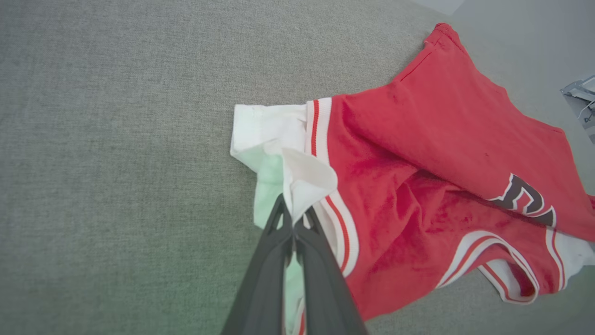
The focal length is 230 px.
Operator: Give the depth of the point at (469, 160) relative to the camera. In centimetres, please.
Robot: 17.3 centimetres
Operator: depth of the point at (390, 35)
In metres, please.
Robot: 0.239 metres
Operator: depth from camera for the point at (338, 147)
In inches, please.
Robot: 6.0 inches
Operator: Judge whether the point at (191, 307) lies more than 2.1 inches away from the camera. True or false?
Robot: True
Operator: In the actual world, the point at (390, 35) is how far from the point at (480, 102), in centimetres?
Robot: 11.4 centimetres
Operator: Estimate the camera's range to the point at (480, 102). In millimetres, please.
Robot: 224 millimetres
